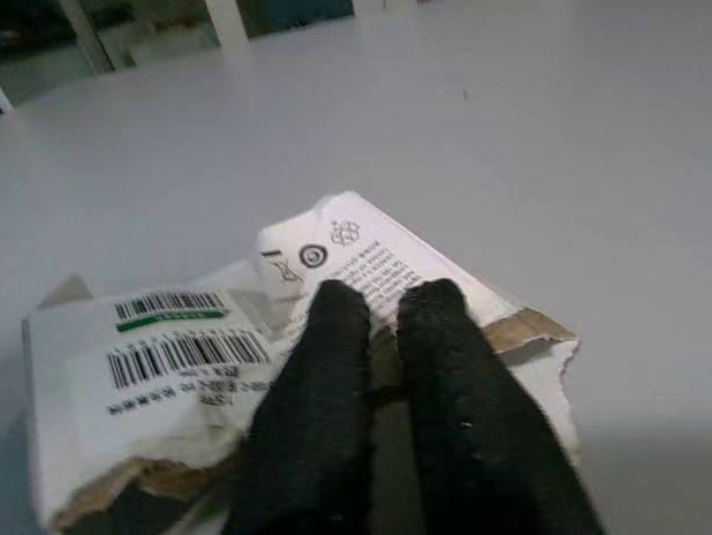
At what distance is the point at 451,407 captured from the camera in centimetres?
6.3

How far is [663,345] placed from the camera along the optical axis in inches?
3.77

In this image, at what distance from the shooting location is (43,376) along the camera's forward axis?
0.330 ft

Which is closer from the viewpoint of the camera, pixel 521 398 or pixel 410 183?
pixel 521 398

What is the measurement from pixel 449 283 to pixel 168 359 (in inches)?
2.51

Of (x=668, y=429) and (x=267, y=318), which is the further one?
(x=267, y=318)

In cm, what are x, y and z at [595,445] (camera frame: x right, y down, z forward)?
(4.2, 3.1, 8.2)

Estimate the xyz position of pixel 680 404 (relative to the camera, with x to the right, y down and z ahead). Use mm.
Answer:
(59, 25, 85)

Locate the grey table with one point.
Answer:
(538, 151)

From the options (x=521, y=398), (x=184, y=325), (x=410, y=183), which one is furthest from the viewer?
(x=410, y=183)

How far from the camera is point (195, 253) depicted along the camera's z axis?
0.558 feet

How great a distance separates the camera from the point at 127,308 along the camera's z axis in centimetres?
13.0

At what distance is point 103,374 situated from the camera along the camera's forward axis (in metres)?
0.10

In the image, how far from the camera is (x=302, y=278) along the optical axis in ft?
0.46

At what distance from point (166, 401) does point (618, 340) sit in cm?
9.3

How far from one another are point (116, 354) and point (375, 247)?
0.247 feet

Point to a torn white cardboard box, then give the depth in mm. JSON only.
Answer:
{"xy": [157, 370], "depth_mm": 99}

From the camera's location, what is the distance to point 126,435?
8.5 cm

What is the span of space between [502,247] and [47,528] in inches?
4.44
